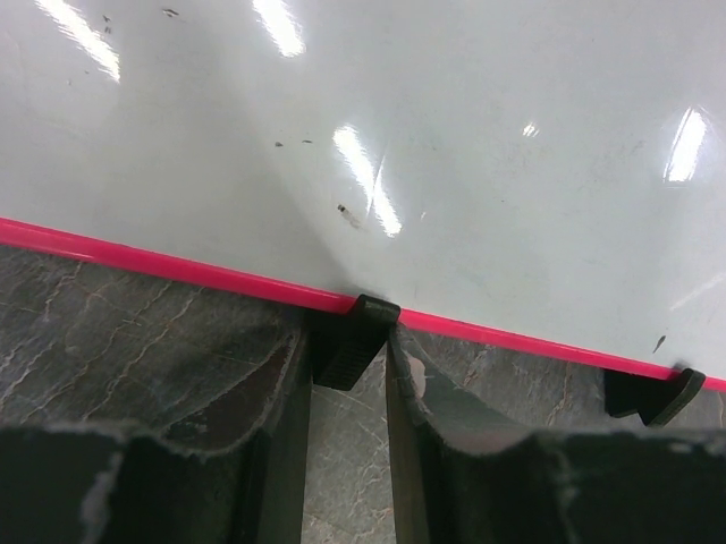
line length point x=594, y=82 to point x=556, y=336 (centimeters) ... 8.5
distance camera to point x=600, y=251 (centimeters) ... 17.5
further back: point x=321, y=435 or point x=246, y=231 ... point x=321, y=435
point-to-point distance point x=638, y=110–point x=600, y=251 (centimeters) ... 4.9
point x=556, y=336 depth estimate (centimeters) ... 17.7
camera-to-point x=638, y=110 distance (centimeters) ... 15.2
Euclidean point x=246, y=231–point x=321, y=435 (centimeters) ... 7.2
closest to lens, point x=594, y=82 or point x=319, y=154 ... point x=319, y=154
